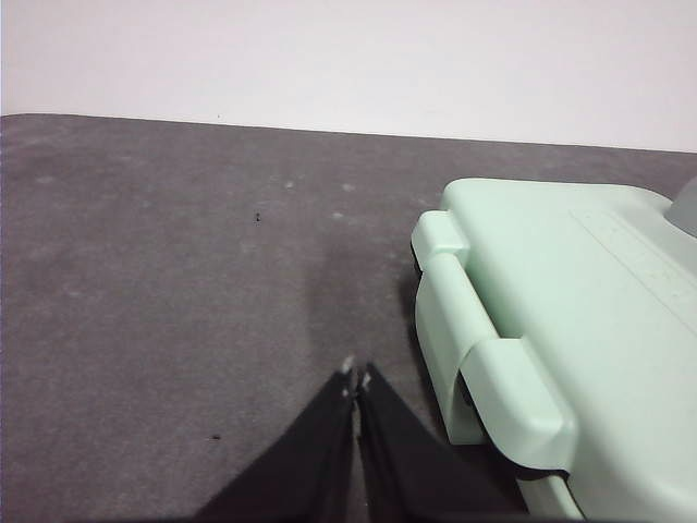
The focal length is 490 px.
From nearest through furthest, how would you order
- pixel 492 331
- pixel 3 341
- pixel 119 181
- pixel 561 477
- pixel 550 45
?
pixel 561 477
pixel 492 331
pixel 3 341
pixel 119 181
pixel 550 45

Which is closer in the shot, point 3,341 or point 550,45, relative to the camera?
point 3,341

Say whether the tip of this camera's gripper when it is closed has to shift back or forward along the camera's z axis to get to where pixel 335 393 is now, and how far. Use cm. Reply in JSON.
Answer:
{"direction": "back", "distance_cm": 3.2}

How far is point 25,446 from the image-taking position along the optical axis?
23.7cm

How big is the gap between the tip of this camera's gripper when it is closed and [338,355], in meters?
0.181

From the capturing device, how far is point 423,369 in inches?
12.05

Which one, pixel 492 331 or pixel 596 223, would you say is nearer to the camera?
pixel 492 331

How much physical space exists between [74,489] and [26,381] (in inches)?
3.17

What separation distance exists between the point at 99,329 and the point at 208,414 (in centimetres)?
10.2

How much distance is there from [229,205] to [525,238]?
0.962 feet

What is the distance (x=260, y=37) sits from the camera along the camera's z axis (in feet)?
2.066

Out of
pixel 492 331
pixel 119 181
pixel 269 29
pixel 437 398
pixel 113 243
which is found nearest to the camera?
pixel 492 331

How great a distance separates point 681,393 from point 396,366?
0.517 feet

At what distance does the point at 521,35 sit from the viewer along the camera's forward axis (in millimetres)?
665

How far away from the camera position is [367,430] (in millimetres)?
96

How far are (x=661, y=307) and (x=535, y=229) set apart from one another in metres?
0.080

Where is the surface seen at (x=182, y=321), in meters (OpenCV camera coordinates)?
(-0.113, 0.039, 0.322)

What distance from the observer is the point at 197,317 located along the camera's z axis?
12.91 inches

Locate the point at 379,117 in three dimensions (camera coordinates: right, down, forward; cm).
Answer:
(3.2, -20.6, 70.2)

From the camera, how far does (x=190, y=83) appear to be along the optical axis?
0.649 meters

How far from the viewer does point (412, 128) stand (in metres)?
0.717

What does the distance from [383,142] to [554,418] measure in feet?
1.810

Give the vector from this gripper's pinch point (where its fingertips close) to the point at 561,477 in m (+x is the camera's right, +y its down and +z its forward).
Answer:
(0.074, 0.051, 0.046)

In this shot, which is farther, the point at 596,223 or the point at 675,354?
the point at 596,223

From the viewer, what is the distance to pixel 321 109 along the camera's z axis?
68.7 centimetres

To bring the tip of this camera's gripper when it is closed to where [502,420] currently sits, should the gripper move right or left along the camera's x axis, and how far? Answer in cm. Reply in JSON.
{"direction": "right", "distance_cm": 5.4}

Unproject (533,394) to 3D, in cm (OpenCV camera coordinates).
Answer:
(6.5, 4.9, 18.4)
